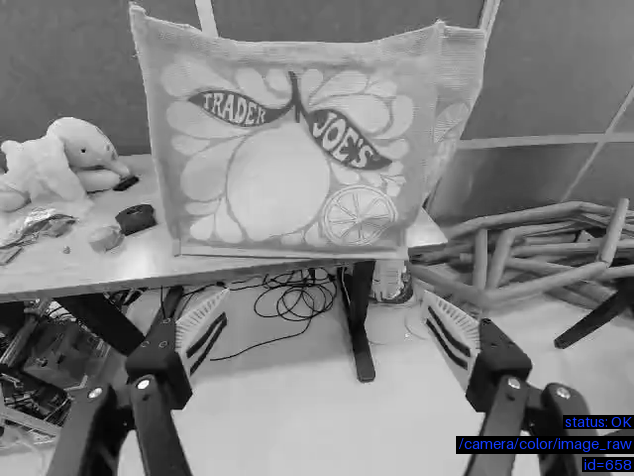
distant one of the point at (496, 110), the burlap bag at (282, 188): the point at (496, 110)
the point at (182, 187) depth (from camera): 385 millimeters
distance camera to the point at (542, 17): 862 millimeters
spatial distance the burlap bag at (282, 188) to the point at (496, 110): 1283 millimeters
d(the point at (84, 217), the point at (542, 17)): 1660 millimeters
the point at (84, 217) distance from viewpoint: 538 millimeters
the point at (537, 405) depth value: 101 millimeters
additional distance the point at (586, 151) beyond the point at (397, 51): 866 millimeters
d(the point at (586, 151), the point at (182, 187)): 1795 millimeters
